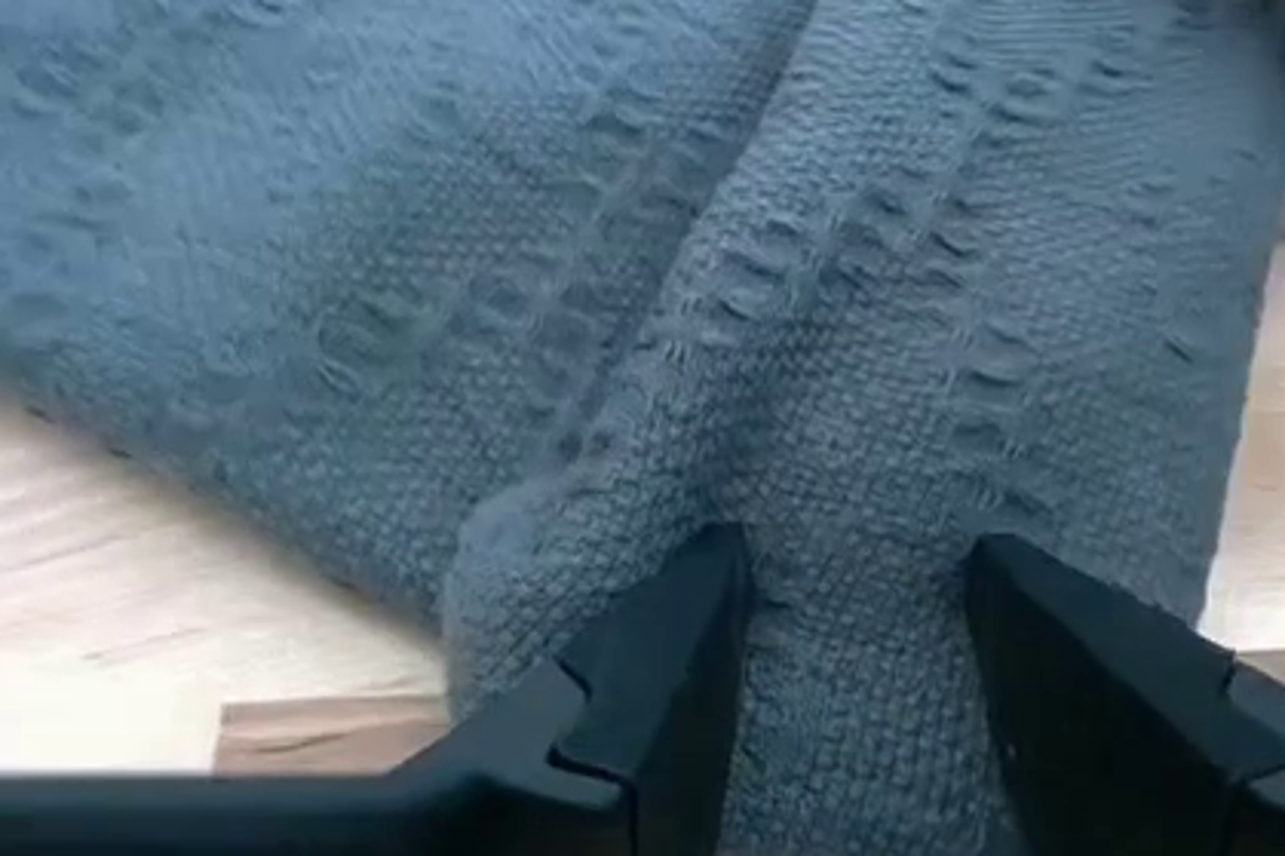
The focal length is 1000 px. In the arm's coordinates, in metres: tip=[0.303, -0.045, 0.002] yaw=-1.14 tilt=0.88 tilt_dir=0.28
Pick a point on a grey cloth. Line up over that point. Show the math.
Grey cloth: pixel (562, 207)
Spot straight below the gripper: (867, 594)
Offset right in the picture ~ -0.039 m
Offset up in the picture ~ 0.054 m
Picture right, in the arm's axes = (cos(yaw), sin(yaw)) = (cos(-1.14), sin(-1.14)) = (0.418, -0.909)
Picture up, in the arm's axes = (-sin(yaw), cos(yaw)) = (0.909, 0.418)
Move = offset right * picture right + offset up * picture up = -0.039 * (0.418, -0.909) + 0.054 * (0.909, 0.418) = (0.033, 0.058) m
Goal = tip + move = (0.303, -0.045) + (0.033, 0.058) = (0.336, 0.013) m
Distance to move = sqrt(0.033**2 + 0.058**2) = 0.067 m
Lined up before moving (within 0.02 m)? 0.067 >= 0.02, so no
